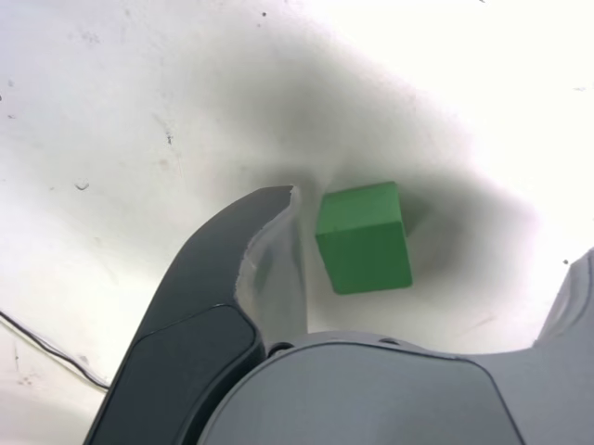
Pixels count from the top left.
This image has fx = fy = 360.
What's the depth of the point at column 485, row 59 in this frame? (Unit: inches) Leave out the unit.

6.0

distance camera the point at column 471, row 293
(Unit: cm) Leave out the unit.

22.3

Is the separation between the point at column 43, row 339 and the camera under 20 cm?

No

